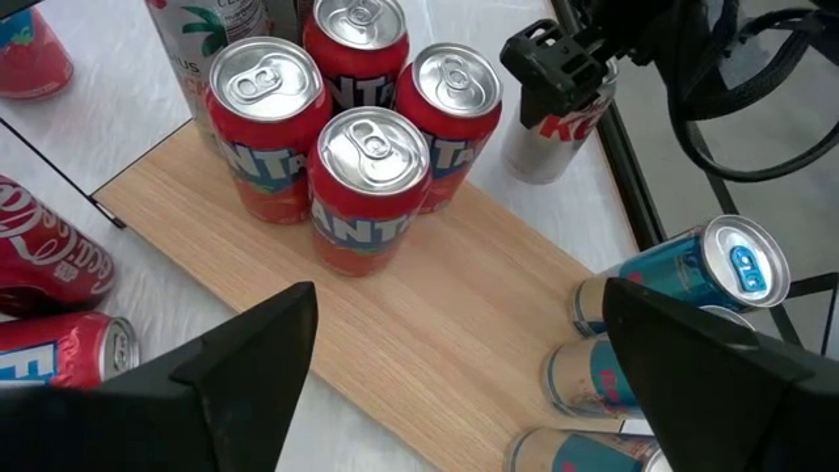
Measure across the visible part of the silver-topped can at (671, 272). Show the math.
Actual span ≈ 13.1 cm
Edge pixels: (577, 287), (783, 256)
Apparent span = √((783 − 577)² + (287 − 256)²) = 208 px
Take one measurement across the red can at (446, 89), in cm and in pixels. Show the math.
Actual span ≈ 7.9 cm
Edge pixels: (435, 44), (467, 171)
Apparent span = √((467 − 435)² + (171 − 44)²) = 131 px
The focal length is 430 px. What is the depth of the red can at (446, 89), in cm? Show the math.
Distance = focal length × actual span ÷ apparent span = 430 × 7.9 ÷ 131 = 25.9 cm
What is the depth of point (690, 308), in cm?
8.6
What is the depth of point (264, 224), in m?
0.314
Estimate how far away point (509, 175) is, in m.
0.433
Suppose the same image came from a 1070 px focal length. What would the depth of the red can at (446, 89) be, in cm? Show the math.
Distance = focal length × actual span ÷ apparent span = 1070 × 7.9 ÷ 131 = 64.5 cm
